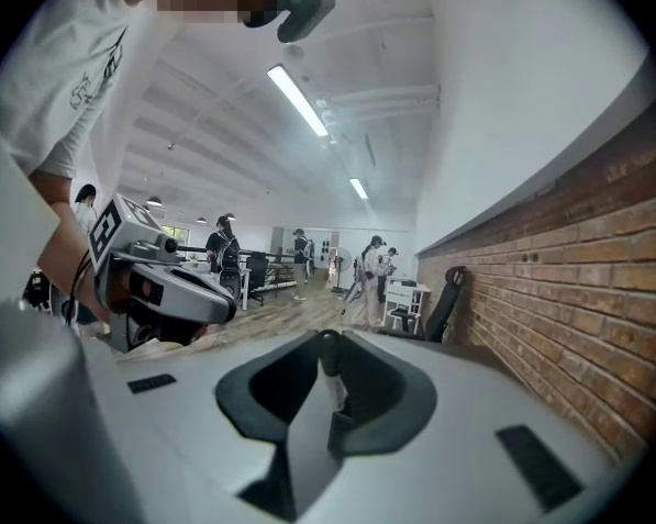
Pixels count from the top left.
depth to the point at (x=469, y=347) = 2.1 ft
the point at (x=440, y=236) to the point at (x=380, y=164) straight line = 7.5 ft
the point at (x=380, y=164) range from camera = 9.9 ft
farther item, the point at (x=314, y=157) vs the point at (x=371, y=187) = the point at (x=371, y=187)
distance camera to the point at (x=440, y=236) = 5.0 ft
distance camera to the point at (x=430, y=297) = 7.7 ft
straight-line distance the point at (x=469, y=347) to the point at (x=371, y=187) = 14.0 ft
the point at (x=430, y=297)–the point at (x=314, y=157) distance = 11.8 ft
